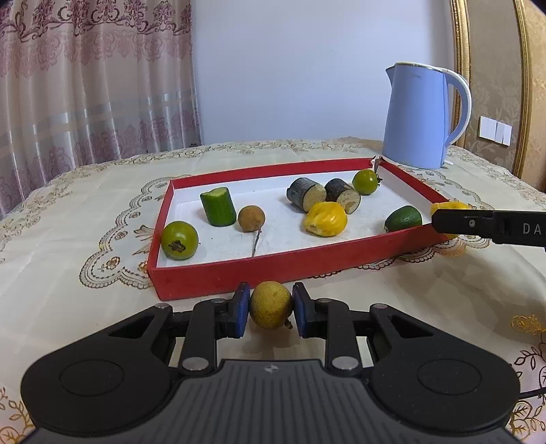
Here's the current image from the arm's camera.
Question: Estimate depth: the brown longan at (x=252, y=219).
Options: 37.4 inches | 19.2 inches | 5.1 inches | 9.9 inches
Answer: 9.9 inches

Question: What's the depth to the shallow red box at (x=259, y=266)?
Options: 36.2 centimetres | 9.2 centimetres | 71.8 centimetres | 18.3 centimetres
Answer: 18.3 centimetres

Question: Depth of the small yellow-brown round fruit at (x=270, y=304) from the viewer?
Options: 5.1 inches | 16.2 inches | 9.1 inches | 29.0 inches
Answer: 5.1 inches

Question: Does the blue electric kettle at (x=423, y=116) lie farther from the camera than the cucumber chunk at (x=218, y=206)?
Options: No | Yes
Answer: Yes

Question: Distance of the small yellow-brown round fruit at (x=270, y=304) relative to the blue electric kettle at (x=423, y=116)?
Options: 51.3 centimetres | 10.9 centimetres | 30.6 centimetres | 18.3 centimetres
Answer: 51.3 centimetres

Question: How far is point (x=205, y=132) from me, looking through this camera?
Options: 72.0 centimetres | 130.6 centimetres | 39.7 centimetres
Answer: 130.6 centimetres

